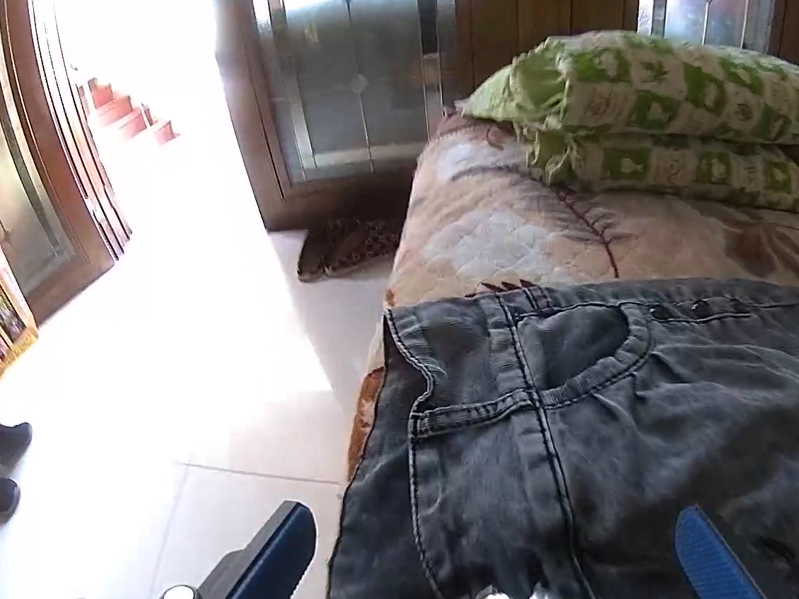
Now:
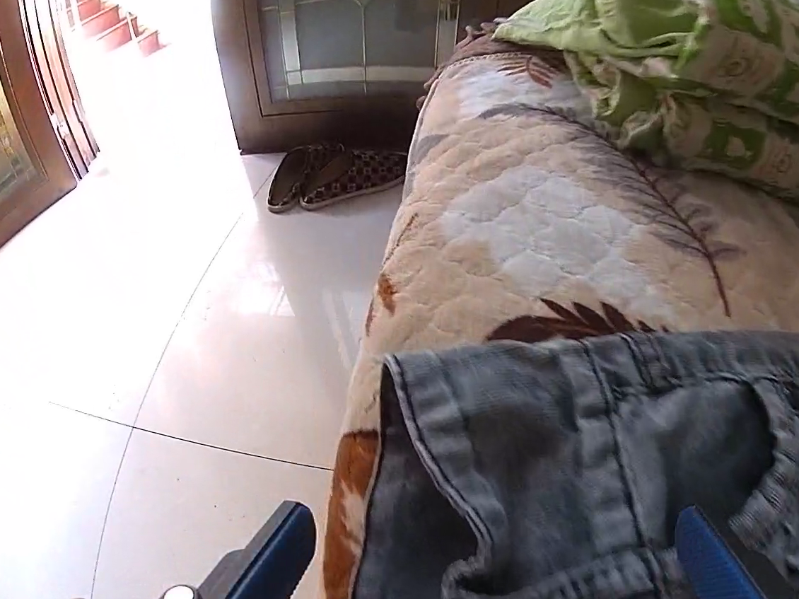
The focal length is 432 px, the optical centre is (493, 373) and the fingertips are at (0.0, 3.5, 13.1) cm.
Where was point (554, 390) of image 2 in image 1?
[476, 316]
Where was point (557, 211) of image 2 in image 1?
[497, 233]
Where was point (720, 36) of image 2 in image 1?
[580, 89]
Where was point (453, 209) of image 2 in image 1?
[430, 243]
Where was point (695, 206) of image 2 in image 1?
[601, 214]
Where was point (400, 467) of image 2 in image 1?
[395, 378]
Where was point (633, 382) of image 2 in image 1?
[527, 310]
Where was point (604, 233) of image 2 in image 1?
[528, 241]
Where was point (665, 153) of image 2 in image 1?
[578, 182]
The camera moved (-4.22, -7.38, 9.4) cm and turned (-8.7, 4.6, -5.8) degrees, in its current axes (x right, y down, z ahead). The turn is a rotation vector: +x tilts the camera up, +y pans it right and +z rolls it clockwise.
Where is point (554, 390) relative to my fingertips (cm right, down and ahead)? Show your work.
Same point in image 1: (476, 316)
Lens distortion: small
With the camera's turn undone = (476, 316) rotated by (8.7, -4.6, 5.8) degrees = (449, 244)
Shift in y = 244 − 390 = -146 px
Pixels from centre = 244 − 373 = -129 px
Depth = (focal length × move down − pixels from centre × move ahead) ÷ shift = (432 × (-7.38) − (-129) × 9.4) ÷ (-146) = (-3188.16 − (-1212.6)) ÷ (-146) = -1975.56 ÷ (-146) = 13.5 cm
Right of the camera = (x − centre x) × depth ÷ focal length = (554 − 493) × 13.5 ÷ 432 = 1.9 cm
Down from the camera = (y − centre y) × depth ÷ focal length = (390 − 373) × 13.5 ÷ 432 = 0.5 cm
Offset = (right, down, depth) − fingertips = (1.9, 0.5, 13.5) − (0.0, 3.5, 13.1) = (1.9, -3.0, 0.4) cm
Between the fingers? no
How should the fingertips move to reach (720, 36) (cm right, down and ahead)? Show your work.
Same point in image 1: (580, 89)
Lens distortion: too large to triangulate
Depth ≈ 13.7 cm
Right of the camera ≈ 10.9 cm
Down from the camera ≈ -16.1 cm
Offset = (right, down, depth) − fingertips = (10.9, -16.1, 13.7) − (0.0, 3.5, 13.1) = (10.9, -19.6, 0.6) cm
Between the fingers? no
